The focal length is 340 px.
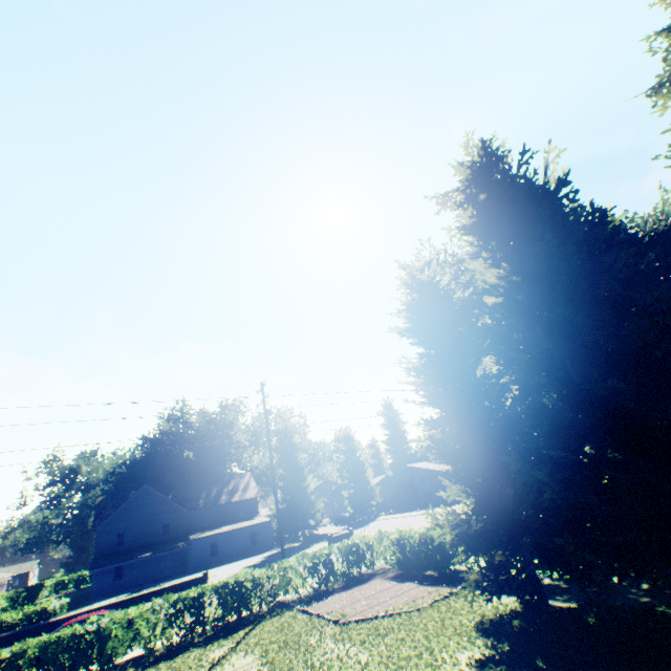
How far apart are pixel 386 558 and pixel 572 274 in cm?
1755

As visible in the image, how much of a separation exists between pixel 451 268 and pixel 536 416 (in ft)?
65.5

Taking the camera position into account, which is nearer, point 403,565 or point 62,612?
point 403,565

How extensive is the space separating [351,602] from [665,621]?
10.6 metres

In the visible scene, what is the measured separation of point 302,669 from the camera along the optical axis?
368 inches

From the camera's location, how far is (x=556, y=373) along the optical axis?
28.0ft

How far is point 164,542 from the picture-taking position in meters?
42.6

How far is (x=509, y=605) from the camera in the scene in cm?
1027

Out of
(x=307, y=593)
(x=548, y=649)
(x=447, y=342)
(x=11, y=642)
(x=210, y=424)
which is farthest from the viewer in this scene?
(x=210, y=424)

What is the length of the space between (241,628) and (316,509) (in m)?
33.4

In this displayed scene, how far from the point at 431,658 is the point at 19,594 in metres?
53.3

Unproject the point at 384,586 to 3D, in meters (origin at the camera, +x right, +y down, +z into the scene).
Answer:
(2.23, 11.49, 15.35)

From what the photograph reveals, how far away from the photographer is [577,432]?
26.2 feet

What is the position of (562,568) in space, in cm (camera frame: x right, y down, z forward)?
(576, 592, 852)

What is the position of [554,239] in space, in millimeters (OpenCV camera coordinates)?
(5874, -2578, 9016)

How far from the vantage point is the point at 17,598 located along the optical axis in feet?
119

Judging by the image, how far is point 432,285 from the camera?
1349cm

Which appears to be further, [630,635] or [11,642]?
[11,642]

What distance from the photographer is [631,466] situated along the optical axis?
25.7ft

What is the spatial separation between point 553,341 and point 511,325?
1.27 m

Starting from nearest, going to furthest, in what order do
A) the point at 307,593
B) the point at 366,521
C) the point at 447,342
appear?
the point at 447,342, the point at 307,593, the point at 366,521

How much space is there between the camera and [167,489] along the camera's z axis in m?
50.0

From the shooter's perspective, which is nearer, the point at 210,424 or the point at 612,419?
the point at 612,419
